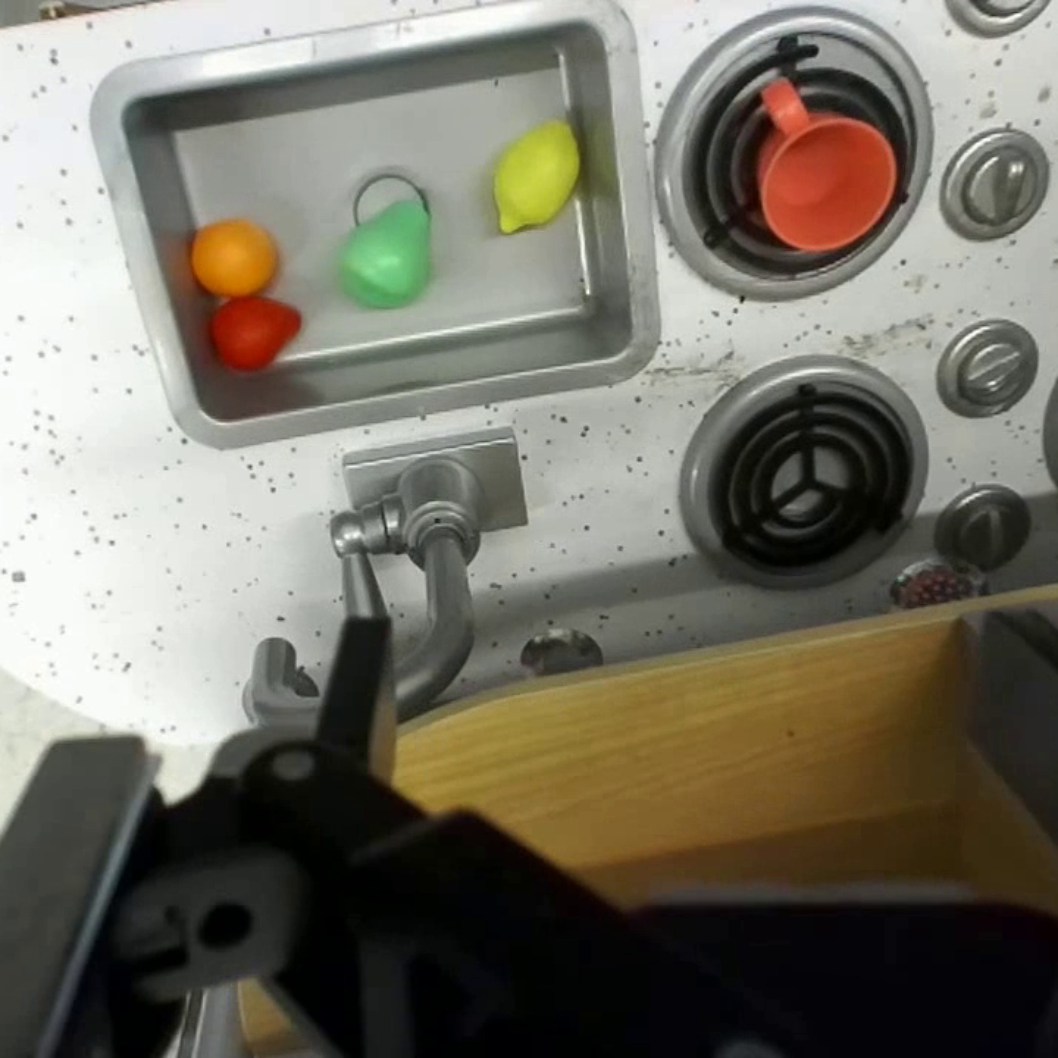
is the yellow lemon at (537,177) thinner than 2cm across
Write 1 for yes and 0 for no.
0
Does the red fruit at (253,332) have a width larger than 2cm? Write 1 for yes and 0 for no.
1
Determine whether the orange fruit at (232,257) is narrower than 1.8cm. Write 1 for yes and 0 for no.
0
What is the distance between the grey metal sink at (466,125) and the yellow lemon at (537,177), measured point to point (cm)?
5.2cm
